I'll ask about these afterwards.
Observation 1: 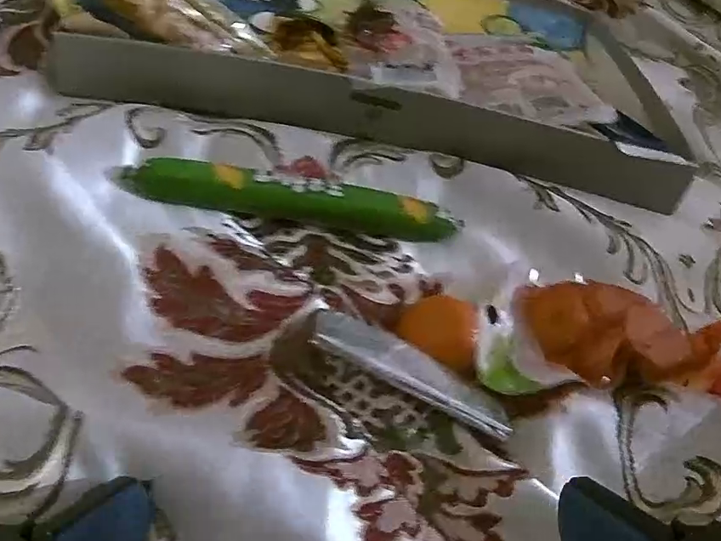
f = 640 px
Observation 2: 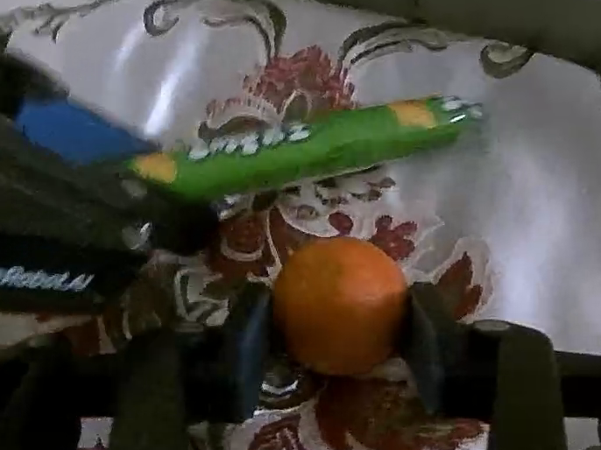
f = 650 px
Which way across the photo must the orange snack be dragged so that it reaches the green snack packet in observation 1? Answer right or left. Left
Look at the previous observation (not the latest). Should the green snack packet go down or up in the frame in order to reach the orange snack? Down
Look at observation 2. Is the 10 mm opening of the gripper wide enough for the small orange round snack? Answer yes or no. No
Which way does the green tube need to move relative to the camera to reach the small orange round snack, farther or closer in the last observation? Closer
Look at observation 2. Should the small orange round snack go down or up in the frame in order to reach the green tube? Up
